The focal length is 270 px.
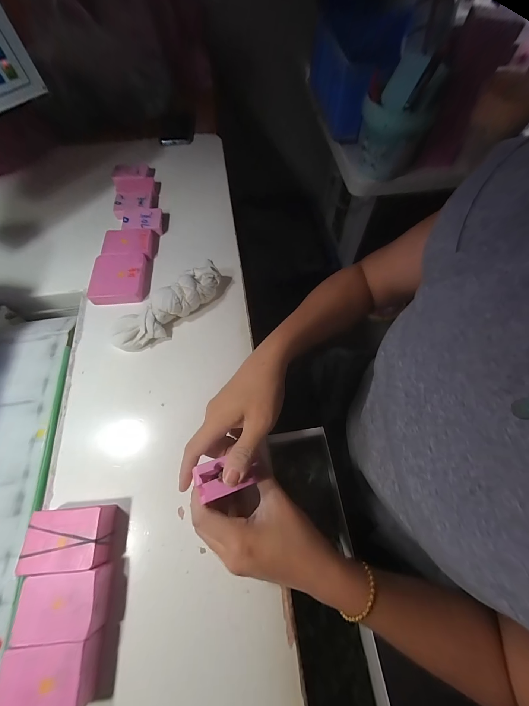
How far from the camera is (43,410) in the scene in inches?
13.67

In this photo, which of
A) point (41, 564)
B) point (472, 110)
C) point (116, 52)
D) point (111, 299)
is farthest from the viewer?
point (116, 52)

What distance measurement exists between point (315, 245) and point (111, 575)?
1.323 m

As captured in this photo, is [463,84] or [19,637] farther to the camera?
[463,84]

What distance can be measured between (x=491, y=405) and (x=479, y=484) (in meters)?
0.063

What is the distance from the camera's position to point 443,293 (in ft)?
0.853

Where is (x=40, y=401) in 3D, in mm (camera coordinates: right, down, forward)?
(-288, 62, 350)

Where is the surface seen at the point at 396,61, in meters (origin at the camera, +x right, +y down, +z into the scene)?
(0.207, -0.456, 0.426)

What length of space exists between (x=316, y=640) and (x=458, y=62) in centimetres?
81.0

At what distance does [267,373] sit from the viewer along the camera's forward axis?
263 millimetres

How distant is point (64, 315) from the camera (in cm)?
43.8

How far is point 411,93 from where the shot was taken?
413mm

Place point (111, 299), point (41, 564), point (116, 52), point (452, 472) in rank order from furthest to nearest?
1. point (116, 52)
2. point (111, 299)
3. point (41, 564)
4. point (452, 472)

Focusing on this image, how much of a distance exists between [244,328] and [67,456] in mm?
279

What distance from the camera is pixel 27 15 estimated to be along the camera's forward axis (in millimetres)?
564

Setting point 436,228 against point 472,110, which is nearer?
point 436,228

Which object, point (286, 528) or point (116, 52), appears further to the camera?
point (116, 52)

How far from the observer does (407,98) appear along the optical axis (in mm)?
432

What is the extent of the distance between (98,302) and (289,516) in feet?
1.326

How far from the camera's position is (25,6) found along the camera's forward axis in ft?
1.818

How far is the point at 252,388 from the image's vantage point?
257mm

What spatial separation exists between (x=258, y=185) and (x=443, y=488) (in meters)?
1.211

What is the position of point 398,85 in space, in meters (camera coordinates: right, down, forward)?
(0.210, -0.421, 0.428)
